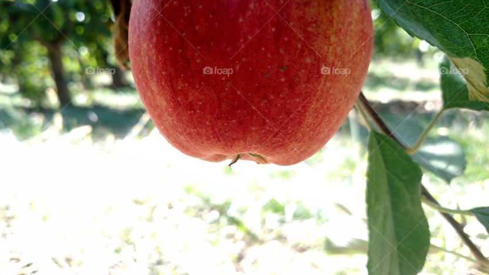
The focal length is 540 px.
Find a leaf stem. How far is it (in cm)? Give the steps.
Position in the image: (446, 208)
Endpoints: (422, 202), (474, 215)
Apparent span = √((474 - 422)² + (215 - 202)²) = 54 px
True span ≈ 2.3 cm
Depth = focal length · true span / apparent span = 540 · 2.3 / 54 = 23.0 cm
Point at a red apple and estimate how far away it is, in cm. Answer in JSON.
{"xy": [250, 43], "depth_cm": 15.6}
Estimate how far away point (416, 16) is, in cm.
14.6
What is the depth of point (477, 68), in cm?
14.1
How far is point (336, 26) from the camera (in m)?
0.159
